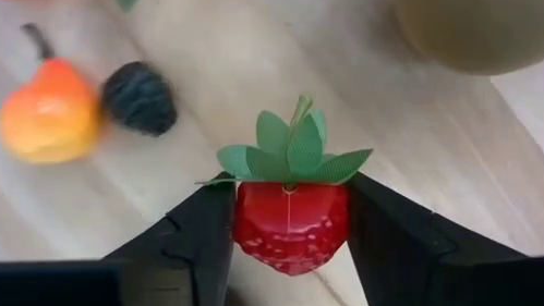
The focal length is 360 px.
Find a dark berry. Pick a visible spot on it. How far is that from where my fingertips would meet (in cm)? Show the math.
Where the fingertips would meet: pixel (296, 189), depth ≈ 10.9 cm
Dark berry: pixel (138, 99), depth ≈ 11.5 cm
Ahead = object depth - fingertip depth = 11.5 - 10.9 = 0.6 cm
Right of the fingertips ≈ -5.1 cm
Down from the fingertips ≈ -2.8 cm
Total distance = sqrt(ahead^2 + right^2 + down^2) = sqrt(0.6^2 + (-5.1)^2 + (-2.8)^2) = 5.8 cm
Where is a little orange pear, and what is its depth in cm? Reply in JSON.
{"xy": [48, 114], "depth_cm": 11.2}
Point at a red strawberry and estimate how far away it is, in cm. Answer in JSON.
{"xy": [289, 220], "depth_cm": 8.8}
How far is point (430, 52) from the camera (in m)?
0.096
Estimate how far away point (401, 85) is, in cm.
12.3
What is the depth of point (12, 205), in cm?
15.0
